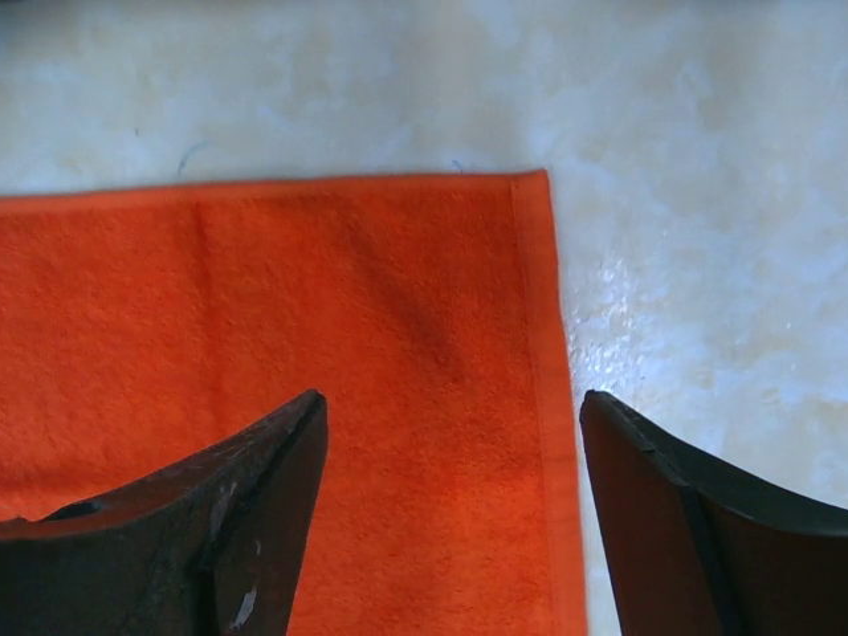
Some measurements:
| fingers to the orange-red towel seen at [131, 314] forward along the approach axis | 8 cm |
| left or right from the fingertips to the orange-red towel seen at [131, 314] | Left |
